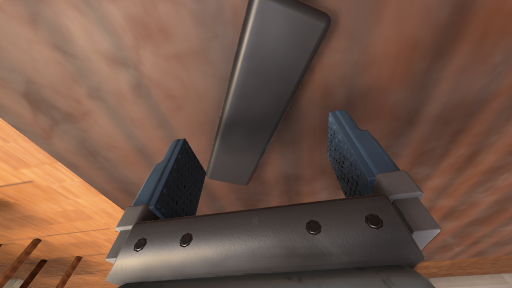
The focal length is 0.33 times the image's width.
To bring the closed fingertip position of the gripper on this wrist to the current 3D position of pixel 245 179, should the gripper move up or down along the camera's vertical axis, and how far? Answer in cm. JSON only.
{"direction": "down", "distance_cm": 3.6}

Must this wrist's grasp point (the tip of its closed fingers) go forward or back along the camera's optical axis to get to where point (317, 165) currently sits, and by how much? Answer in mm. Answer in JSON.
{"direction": "forward", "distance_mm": 73}

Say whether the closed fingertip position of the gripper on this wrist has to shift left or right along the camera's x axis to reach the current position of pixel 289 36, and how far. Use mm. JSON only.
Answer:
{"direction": "right", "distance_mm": 18}

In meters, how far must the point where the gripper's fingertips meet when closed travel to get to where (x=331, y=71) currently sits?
0.078

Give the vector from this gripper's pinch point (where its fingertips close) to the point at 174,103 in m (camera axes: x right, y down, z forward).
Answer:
(-0.070, -0.035, 0.022)

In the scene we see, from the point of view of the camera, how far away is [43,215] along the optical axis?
110.2 cm

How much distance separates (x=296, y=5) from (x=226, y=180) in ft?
0.523

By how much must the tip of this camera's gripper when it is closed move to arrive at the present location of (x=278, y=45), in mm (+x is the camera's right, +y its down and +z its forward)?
(11, -61, -20)

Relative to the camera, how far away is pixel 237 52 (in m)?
0.117

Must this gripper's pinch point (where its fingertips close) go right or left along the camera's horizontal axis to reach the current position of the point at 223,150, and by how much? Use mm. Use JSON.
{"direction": "left", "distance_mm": 32}

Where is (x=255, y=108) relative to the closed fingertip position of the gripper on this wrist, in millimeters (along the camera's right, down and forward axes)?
(-3, -29, 9)

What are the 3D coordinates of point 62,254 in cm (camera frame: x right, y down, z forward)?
(-159.8, 91.3, 152.0)

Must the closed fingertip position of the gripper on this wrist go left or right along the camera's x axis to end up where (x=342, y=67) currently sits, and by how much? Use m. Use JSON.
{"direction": "right", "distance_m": 0.061}

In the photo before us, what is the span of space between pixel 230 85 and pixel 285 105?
43 millimetres

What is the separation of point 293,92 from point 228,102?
48 mm

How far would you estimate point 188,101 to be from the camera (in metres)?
0.152

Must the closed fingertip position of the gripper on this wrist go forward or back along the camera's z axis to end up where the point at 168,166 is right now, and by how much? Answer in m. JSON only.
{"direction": "back", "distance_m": 0.025}

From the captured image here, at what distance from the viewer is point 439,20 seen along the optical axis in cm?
11.6

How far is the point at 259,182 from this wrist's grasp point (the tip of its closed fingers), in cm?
10.3

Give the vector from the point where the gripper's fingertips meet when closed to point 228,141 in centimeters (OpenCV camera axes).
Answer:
(-2.6, -0.4, 3.0)
